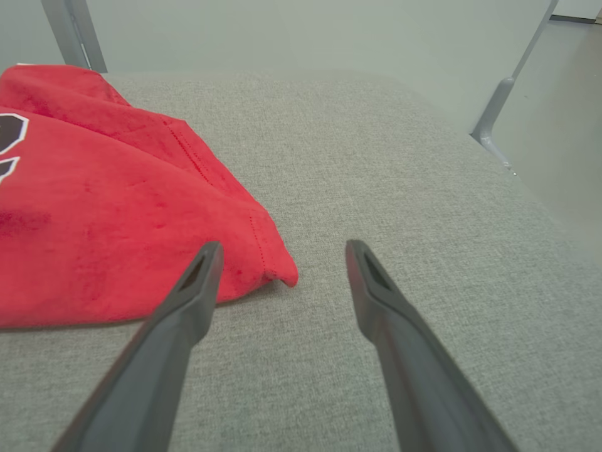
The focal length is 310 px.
How far does the camera sit from the jersey located at 28,220? Use a full sentence.
Answer:
The z-distance from the camera to the jersey located at 28,220 is 5.5 inches.
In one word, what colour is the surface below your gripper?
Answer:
Grey
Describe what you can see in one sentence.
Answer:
A red piece of fabric with black and white markings lies on a grey textured surface, with my two gripper fingers in the foreground and metal posts in the background.
What's the camera depth reading for pixel 295,387? Use a full sentence.
Answer:
The distance between the lens and pixel 295,387 is 5.4 inches.
Give me the depth of pixel 230,402. Use a full sentence.
Answer:
The distance from the camera to pixel 230,402 is 5.1 inches.
Is the camera more than 2.4 inches away from pixel 237,410? Return a boolean.
Answer:
true
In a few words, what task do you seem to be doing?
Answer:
Handling a piece of cloth
